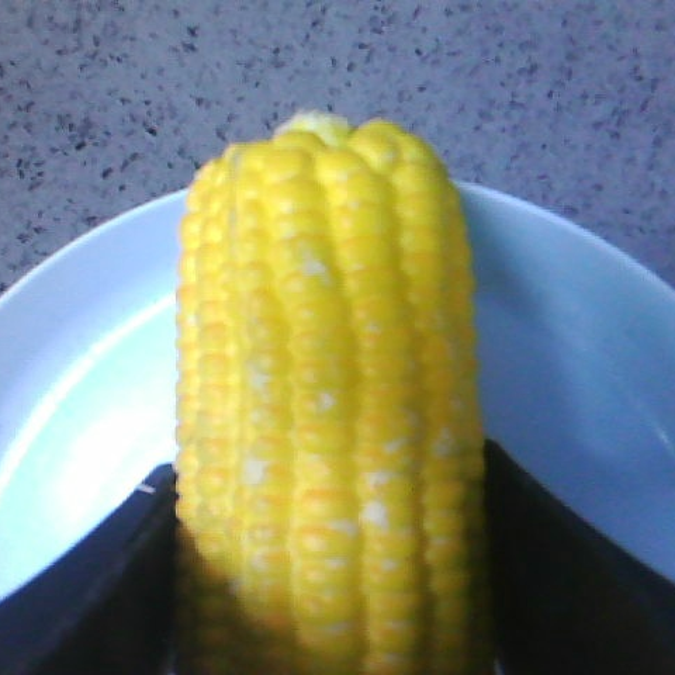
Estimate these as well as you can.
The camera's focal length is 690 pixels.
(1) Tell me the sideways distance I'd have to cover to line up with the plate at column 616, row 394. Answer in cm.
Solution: Looks like 5.5 cm to the right.
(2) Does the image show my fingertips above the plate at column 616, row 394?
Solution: No.
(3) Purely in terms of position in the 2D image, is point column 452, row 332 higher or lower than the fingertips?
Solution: In the 2D image, point column 452, row 332 appears higher than the fingertips.
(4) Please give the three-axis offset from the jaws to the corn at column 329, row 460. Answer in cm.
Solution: 0.2 cm to the left, 2.2 cm up and 1.9 cm back, relative to the hand.
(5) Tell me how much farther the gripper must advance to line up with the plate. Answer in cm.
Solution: About 2.6 cm, forward only.
